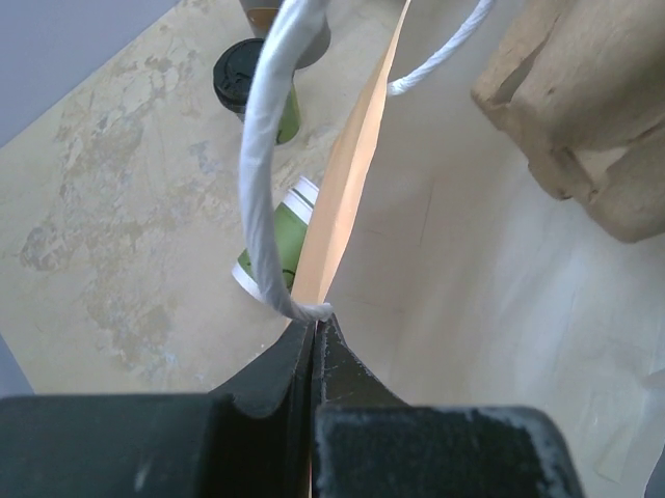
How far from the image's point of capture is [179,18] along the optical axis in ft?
2.09

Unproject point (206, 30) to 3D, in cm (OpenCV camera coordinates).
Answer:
(-20.6, -34.4, 62.1)

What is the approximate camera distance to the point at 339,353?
10.1 cm

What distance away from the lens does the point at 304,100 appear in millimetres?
555

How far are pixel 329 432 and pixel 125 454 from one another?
16 millimetres

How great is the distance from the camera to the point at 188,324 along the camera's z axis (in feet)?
1.59

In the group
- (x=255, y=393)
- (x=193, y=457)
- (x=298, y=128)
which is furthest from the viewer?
(x=298, y=128)

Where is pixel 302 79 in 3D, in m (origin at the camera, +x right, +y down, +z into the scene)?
(-0.051, -0.243, 0.566)

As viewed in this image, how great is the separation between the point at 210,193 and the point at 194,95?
0.16 metres

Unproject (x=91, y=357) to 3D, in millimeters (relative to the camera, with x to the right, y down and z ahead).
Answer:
(-303, 129, 491)

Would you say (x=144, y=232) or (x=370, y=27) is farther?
(x=370, y=27)

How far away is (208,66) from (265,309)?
0.38 m

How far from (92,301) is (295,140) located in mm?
333

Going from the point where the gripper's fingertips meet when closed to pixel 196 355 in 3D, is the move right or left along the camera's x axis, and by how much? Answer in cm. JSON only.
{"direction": "left", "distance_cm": 15.8}

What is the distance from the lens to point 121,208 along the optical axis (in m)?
0.55

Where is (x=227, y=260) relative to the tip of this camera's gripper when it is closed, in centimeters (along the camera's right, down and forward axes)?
(-13.1, -1.4, 35.4)

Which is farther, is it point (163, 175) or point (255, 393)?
point (163, 175)

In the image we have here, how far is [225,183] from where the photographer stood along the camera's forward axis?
0.54 metres

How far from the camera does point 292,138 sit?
1.735 ft

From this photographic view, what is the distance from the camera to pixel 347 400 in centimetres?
7.3

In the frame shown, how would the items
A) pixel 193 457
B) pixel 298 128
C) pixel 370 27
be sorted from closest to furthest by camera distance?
pixel 193 457 → pixel 298 128 → pixel 370 27

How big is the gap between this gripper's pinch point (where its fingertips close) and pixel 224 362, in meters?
0.35

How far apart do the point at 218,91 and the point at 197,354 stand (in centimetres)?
29.8

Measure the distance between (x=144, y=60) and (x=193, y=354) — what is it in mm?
461

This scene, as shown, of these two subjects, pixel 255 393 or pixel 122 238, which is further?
pixel 122 238

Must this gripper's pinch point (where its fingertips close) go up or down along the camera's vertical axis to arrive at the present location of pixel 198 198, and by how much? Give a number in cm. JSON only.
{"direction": "up", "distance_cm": 9.5}

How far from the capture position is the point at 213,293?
1.615 ft
